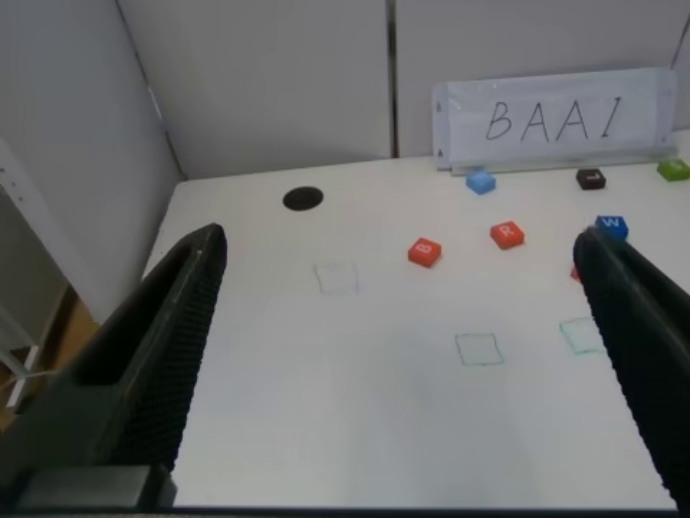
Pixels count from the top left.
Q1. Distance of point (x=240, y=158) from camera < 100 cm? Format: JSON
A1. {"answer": true}

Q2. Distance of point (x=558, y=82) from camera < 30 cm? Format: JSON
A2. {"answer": false}

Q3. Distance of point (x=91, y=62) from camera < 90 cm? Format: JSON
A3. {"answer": true}

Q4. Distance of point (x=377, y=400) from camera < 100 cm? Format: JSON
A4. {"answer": true}

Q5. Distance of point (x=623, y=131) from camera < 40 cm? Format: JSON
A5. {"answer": false}

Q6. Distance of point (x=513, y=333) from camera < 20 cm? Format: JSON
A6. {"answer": false}

